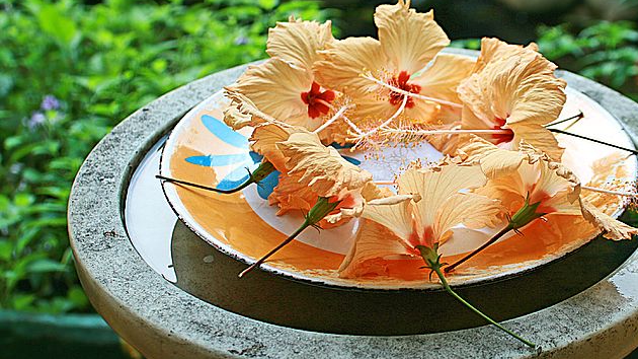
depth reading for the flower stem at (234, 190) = 106.5 centimetres
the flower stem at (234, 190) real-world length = 9.0 centimetres
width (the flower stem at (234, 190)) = 0.3 centimetres
